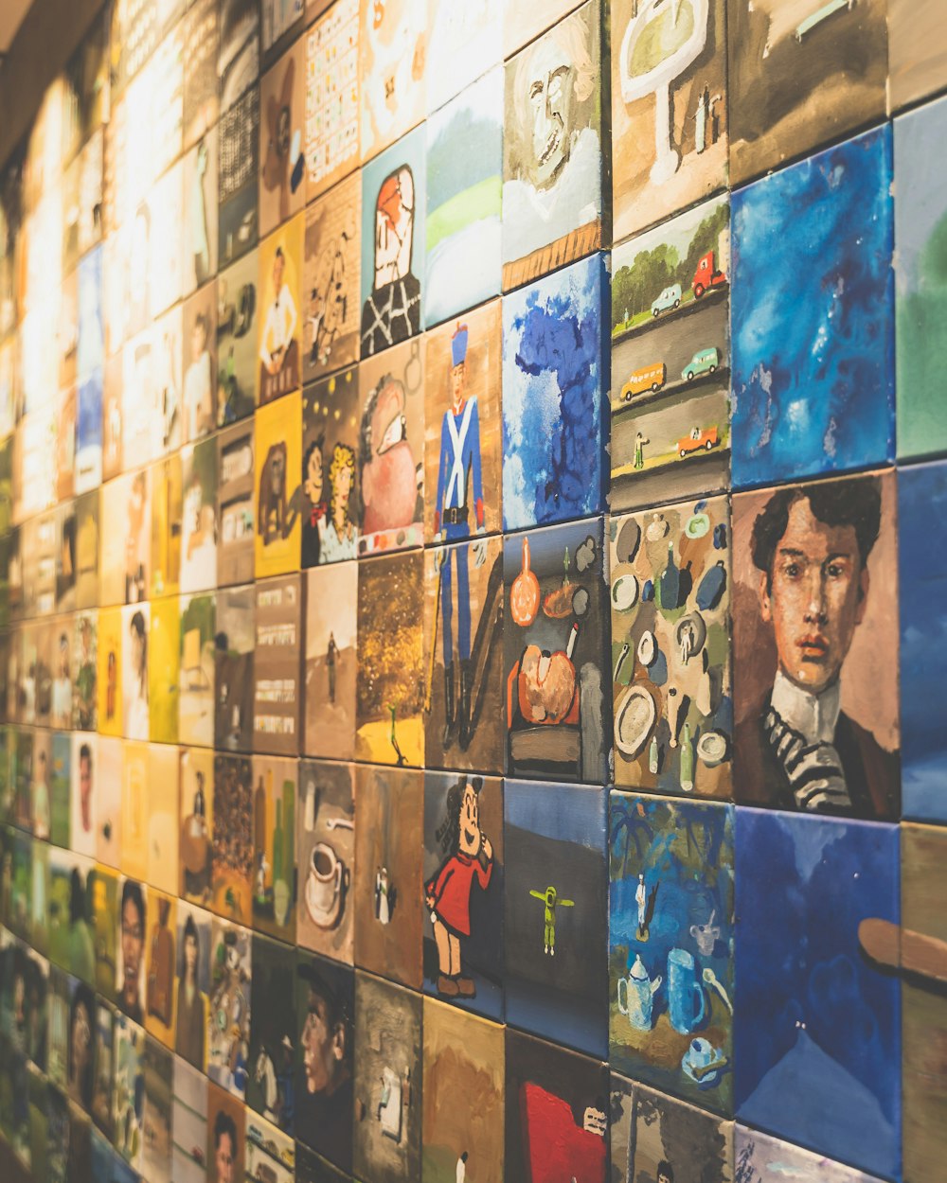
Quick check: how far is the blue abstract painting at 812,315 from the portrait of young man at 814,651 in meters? ~0.21m
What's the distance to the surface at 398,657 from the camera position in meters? Depth: 1.53m.
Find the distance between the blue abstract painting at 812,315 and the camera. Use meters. I'd say 1.11m.
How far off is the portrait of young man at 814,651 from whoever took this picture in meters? Roughly 1.10m from the viewpoint.
